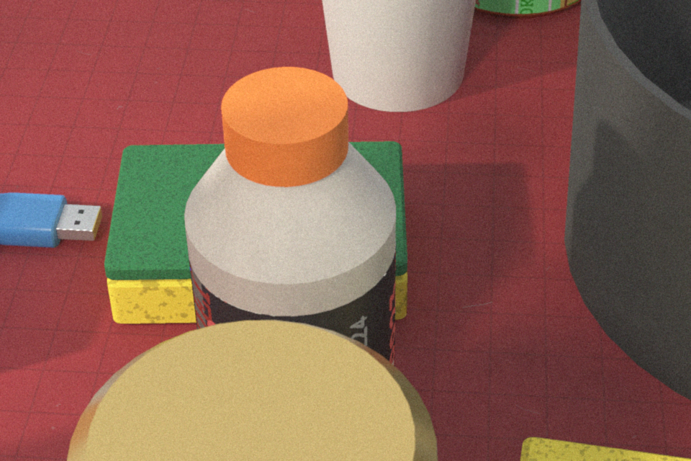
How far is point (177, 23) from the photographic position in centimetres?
58.0

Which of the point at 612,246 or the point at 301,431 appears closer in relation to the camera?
the point at 301,431

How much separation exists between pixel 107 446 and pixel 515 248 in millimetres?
238

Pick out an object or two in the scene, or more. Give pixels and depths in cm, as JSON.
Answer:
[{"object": "plug", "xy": [44, 220], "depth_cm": 48.1}]

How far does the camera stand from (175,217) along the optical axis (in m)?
0.459

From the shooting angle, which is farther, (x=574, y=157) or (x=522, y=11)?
(x=522, y=11)

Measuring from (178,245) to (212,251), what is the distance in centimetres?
8.2

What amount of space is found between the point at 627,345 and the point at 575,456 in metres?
0.070

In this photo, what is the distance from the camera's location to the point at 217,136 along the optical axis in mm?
528

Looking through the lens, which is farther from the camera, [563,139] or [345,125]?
[563,139]

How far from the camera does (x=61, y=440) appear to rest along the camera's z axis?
42.8 cm

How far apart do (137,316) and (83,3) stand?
181 mm

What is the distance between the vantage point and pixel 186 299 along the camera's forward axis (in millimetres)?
452

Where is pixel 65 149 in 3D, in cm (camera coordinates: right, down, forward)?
(-9.6, -2.8, 52.4)

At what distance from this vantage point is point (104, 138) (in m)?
0.528

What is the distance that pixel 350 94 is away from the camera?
54.1 centimetres

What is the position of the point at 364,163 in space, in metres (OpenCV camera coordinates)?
(0.005, -0.017, 0.378)

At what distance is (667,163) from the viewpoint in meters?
0.392
